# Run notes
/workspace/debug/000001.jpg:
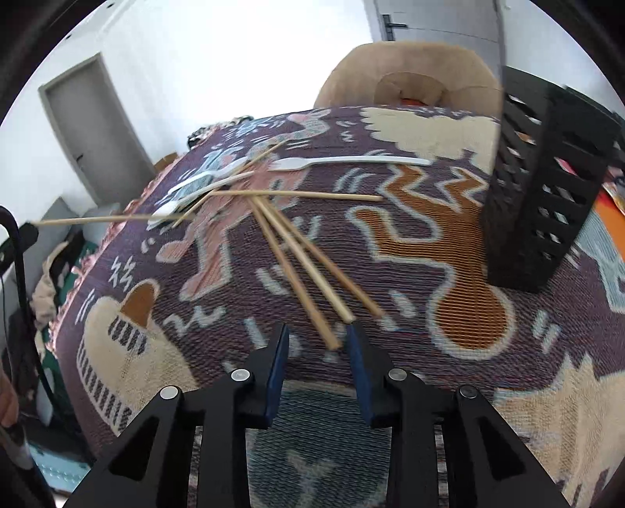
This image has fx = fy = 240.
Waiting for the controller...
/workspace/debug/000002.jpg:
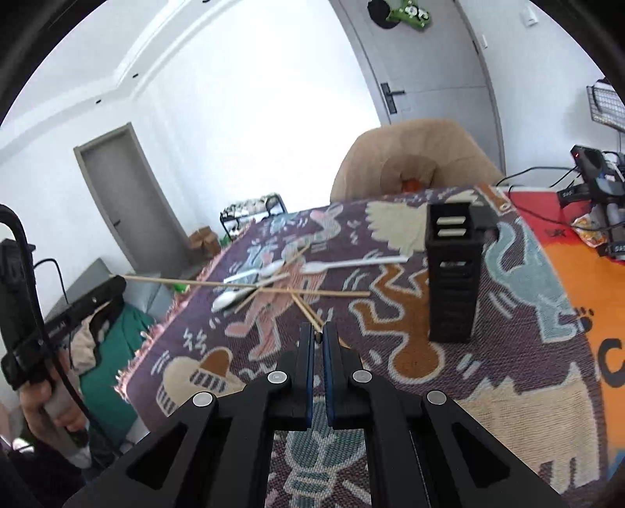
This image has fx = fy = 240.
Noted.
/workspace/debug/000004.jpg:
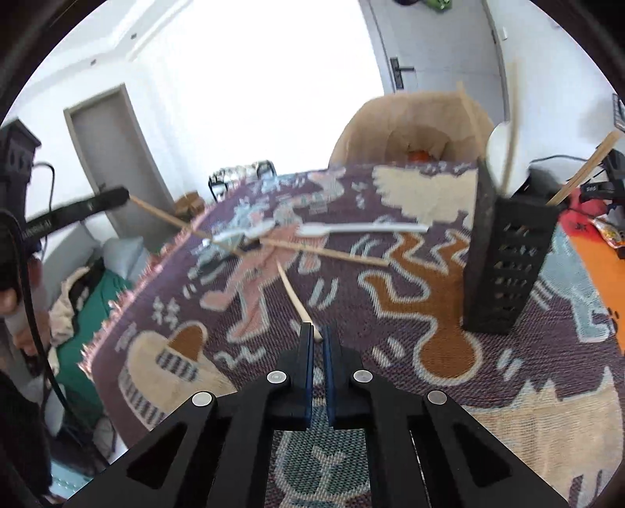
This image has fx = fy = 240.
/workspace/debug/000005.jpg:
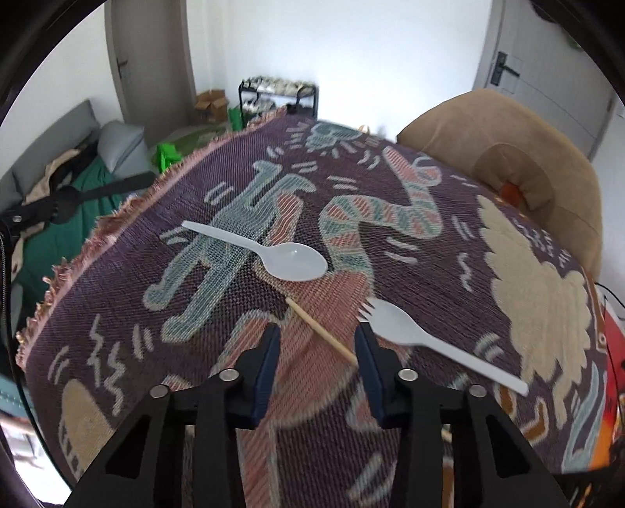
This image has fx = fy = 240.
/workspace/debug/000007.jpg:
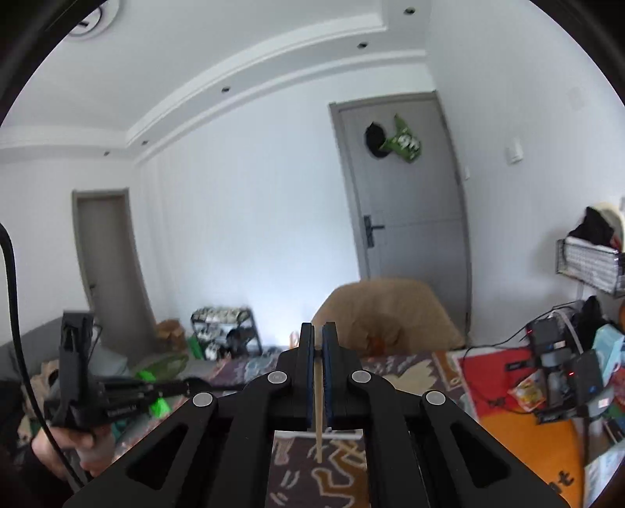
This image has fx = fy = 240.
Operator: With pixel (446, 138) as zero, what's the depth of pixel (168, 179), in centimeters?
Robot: The gap is 70.2 cm.
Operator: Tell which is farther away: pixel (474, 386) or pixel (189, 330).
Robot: Pixel (189, 330).
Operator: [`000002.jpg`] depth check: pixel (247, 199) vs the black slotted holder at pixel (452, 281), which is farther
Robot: The farther one is pixel (247, 199).
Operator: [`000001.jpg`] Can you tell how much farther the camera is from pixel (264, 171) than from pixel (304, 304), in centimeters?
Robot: 12.5 cm farther.
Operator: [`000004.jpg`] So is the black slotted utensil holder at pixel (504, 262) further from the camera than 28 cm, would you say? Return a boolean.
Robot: False
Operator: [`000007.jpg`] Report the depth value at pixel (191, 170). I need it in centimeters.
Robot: Around 201.8 cm.
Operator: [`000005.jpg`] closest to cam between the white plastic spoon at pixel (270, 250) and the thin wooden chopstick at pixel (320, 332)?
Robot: I'd say the thin wooden chopstick.
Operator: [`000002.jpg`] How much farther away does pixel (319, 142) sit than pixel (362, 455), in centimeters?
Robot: 151.4 cm farther.
